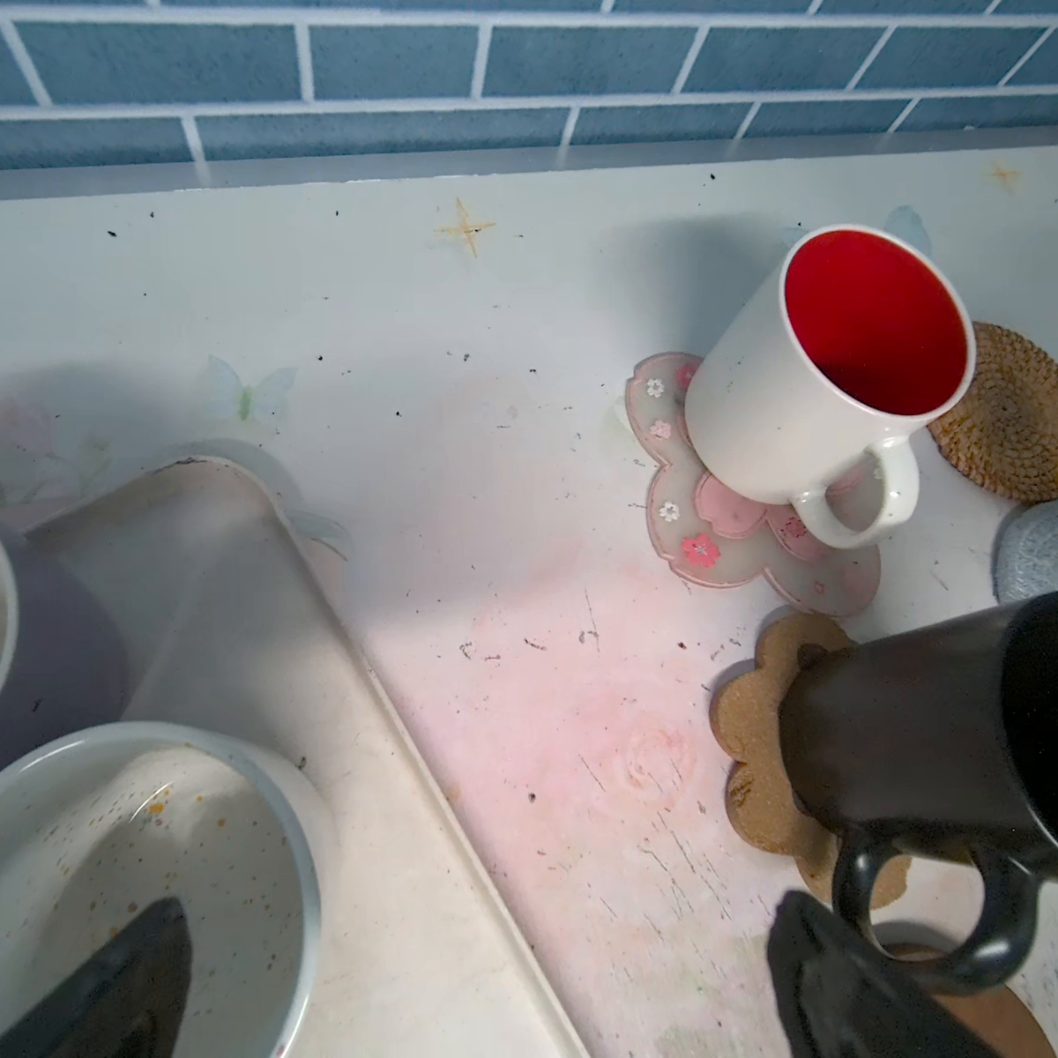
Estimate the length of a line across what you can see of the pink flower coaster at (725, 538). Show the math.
True size ≈ 13.7 cm
Edge pixels: (626, 399), (825, 614)
Size in pixels = sqrt((825 - 626)^2 + (614 - 399)^2) = 293 px
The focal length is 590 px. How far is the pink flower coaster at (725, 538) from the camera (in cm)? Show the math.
Depth = focal length * true size / size in pixels = 590 * 13.7 / 293 = 27.6 cm
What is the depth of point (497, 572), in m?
0.27
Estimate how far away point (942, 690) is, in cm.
18.7
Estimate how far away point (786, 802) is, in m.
0.26
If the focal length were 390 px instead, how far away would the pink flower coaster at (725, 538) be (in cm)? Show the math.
Depth = focal length * true size / size in pixels = 390 * 13.7 / 293 = 18.2 cm
